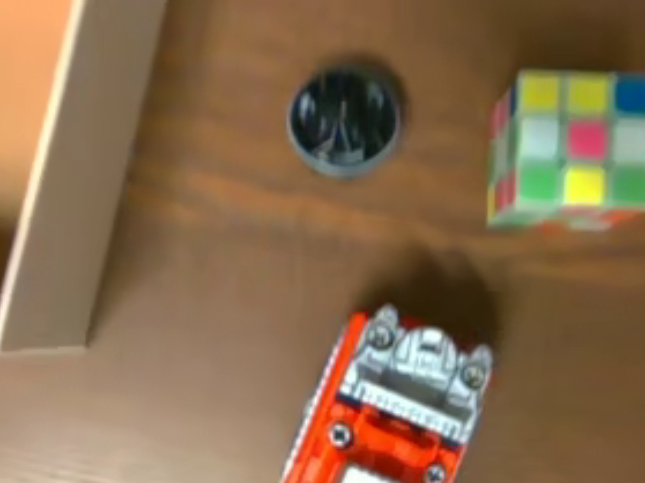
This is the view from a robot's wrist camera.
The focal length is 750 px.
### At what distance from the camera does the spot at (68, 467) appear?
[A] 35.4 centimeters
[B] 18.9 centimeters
A

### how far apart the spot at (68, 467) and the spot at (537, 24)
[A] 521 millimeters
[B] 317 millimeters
B

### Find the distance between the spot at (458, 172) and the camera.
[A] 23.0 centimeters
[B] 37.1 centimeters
B

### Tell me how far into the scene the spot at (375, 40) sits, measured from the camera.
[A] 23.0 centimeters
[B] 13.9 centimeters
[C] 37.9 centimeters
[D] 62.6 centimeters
C

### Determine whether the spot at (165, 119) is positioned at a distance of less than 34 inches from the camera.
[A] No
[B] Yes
B

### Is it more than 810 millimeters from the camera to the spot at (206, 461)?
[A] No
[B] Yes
A

